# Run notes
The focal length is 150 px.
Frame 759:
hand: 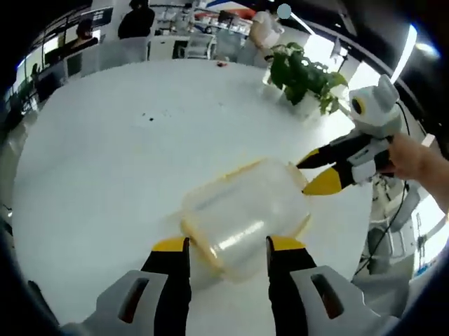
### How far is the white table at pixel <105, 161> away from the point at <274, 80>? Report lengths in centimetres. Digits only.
65.9

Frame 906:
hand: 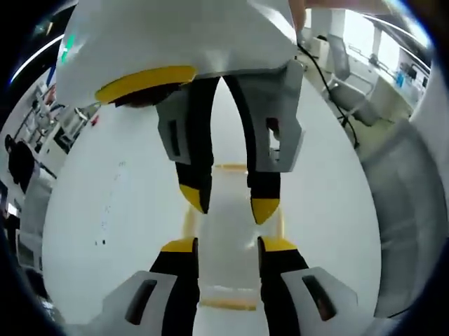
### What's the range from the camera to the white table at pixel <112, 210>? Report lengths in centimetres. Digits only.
26.1

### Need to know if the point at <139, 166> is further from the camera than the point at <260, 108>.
yes

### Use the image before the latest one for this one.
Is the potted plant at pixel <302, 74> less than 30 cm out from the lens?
no

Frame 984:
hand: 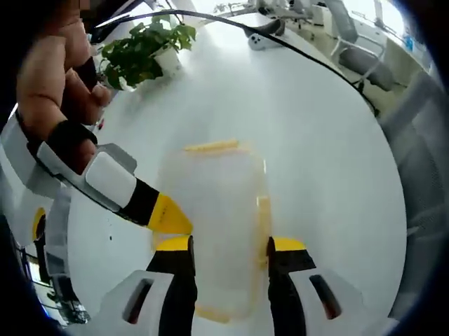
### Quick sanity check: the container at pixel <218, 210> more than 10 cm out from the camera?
yes

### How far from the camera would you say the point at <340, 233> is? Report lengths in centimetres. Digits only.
13.9

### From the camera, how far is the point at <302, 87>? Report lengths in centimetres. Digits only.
24.9

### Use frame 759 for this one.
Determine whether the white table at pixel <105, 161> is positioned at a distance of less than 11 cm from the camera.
no

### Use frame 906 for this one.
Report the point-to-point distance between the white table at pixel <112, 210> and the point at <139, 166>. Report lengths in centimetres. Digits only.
12.9

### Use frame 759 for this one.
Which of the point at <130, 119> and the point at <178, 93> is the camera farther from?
point at <178, 93>

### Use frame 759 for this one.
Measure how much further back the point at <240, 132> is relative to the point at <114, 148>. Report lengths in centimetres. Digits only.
13.4

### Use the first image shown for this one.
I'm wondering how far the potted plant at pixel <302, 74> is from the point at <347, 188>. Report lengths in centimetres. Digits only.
43.9

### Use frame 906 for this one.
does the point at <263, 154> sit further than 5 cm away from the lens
yes

